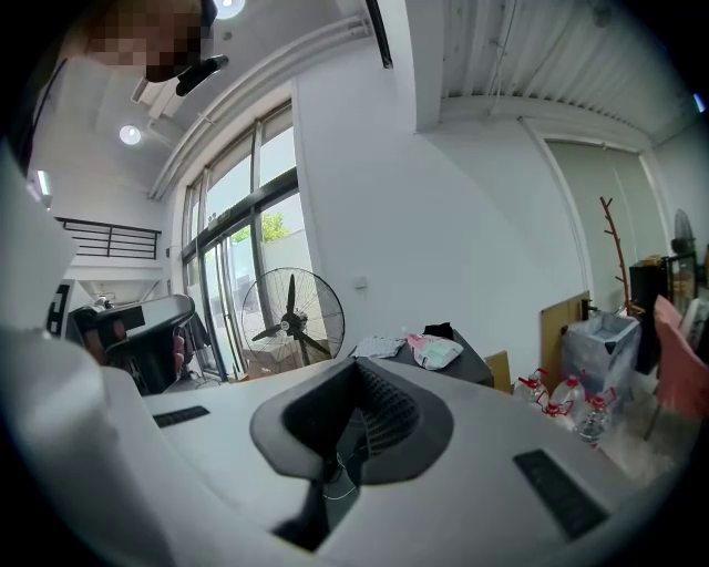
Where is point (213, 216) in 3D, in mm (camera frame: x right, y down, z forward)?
(-2638, -1177, 2424)

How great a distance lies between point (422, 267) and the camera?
1244 mm

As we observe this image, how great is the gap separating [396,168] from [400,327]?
134.0cm

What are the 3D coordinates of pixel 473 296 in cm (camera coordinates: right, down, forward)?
(90.7, 12.5, 113.8)

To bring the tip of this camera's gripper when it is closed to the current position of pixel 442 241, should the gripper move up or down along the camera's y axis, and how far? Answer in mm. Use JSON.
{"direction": "up", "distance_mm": 348}

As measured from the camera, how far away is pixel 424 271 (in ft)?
4.07

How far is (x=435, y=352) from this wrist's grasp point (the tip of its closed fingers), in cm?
58.3

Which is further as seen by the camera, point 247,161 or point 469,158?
point 247,161

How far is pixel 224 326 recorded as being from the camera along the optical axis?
2455 mm

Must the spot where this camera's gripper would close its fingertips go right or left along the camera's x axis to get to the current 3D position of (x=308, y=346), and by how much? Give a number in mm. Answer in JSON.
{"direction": "left", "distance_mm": 374}

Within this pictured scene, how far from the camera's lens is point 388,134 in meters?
1.26

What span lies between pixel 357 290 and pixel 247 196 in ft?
7.47

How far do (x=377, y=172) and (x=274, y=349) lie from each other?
1862 millimetres

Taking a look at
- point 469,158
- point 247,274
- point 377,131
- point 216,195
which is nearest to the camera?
point 469,158

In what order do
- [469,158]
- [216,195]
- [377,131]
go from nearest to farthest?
[469,158], [377,131], [216,195]

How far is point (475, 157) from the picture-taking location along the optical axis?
3.469 ft

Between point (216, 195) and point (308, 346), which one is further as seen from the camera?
point (216, 195)

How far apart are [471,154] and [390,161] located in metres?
0.72

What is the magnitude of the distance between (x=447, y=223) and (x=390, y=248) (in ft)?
1.61

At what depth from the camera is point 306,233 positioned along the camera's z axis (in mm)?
1520

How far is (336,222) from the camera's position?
1.43 meters

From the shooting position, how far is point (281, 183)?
6.342 ft

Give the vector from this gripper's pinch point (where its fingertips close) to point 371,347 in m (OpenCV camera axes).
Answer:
(0.094, 0.325, 0.795)

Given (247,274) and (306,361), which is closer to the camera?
(306,361)

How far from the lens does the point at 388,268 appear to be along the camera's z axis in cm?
132.0

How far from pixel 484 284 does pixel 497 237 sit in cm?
38.7

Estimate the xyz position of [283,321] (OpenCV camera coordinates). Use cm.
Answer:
(-54.2, 30.8, 116.2)
